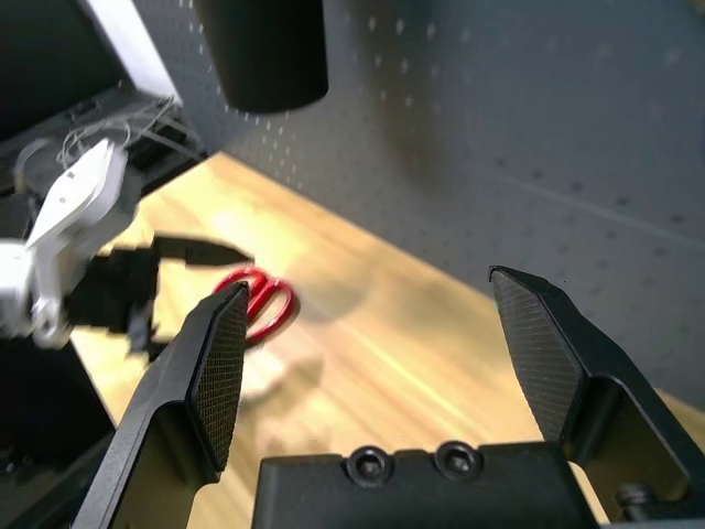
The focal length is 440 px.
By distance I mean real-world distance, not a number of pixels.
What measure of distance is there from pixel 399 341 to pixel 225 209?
28.1 centimetres

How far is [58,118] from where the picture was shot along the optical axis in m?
1.110

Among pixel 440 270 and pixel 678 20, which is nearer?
pixel 678 20

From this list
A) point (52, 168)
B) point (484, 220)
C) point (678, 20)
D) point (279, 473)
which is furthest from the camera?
point (52, 168)

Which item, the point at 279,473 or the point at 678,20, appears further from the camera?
the point at 678,20

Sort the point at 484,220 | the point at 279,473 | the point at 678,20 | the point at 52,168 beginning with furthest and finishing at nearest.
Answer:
the point at 52,168 → the point at 484,220 → the point at 678,20 → the point at 279,473

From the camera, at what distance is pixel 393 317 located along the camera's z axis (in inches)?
14.24

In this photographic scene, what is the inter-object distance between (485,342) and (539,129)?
166 mm

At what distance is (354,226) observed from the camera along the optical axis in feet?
1.481

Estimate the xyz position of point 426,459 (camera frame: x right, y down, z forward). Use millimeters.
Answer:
(12, 29, 63)

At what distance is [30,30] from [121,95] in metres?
0.240

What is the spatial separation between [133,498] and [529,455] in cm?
6.1

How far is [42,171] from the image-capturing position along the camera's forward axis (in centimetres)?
79.6

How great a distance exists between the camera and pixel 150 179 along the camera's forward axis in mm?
791

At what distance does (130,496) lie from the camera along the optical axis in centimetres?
6.6

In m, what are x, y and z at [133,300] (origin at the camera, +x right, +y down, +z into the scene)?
(-0.135, 0.023, 0.273)

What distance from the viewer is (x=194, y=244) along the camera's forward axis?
322 mm

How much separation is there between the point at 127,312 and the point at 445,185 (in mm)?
229

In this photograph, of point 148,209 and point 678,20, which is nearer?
point 678,20

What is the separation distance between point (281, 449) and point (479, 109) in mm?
260

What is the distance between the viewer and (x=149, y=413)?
76mm

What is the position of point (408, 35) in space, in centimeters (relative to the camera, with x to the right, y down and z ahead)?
(3.6, -13.3, 25.1)

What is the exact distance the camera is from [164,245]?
31.4 centimetres
